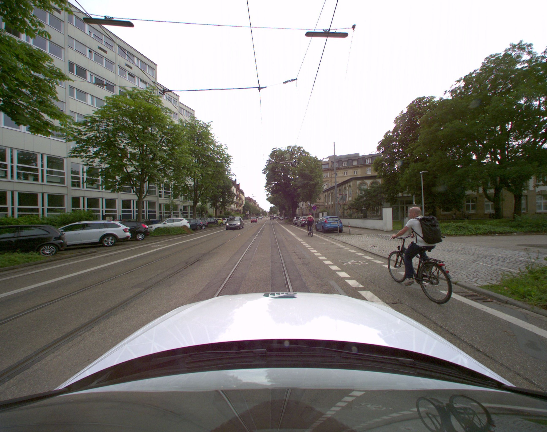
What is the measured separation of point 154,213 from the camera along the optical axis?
31585 mm

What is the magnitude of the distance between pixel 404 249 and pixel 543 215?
51.5ft

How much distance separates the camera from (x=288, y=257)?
748 centimetres

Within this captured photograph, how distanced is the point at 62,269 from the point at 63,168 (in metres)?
22.6

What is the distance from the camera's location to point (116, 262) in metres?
7.41

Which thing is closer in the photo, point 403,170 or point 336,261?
point 336,261

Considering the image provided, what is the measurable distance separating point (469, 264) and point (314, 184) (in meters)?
19.0

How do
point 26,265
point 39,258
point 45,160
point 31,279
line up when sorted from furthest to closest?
point 45,160 > point 39,258 > point 26,265 > point 31,279

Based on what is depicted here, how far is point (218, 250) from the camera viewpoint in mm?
9278

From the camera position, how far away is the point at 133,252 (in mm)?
9442

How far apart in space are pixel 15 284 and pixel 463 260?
1257 cm

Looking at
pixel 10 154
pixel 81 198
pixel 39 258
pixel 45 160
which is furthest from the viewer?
pixel 81 198

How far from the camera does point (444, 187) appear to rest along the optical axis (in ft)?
61.5

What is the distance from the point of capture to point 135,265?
265 inches

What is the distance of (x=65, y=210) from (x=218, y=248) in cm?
2208

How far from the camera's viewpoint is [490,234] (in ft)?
39.5

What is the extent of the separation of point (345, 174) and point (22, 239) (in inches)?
2568

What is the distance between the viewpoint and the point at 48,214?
796 inches

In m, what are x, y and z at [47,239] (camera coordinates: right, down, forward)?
(-9.82, 1.06, 8.74)

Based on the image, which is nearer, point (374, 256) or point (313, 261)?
point (313, 261)

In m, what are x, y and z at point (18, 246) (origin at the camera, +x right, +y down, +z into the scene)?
(-10.28, 1.25, 8.14)

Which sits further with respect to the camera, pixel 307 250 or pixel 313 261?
pixel 307 250

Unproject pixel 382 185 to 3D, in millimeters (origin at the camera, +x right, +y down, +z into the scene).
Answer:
(15434, -4255, 30064)
